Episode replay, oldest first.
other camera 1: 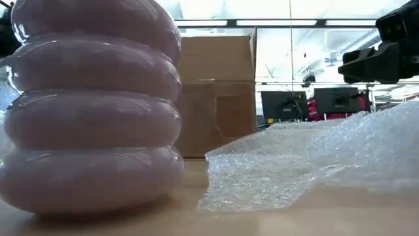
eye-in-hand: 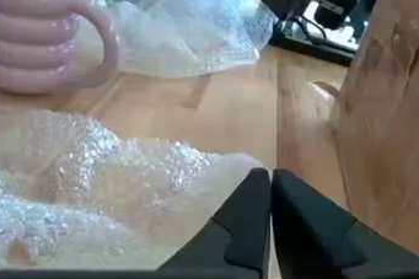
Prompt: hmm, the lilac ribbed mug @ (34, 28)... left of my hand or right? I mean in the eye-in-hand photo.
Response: Left.

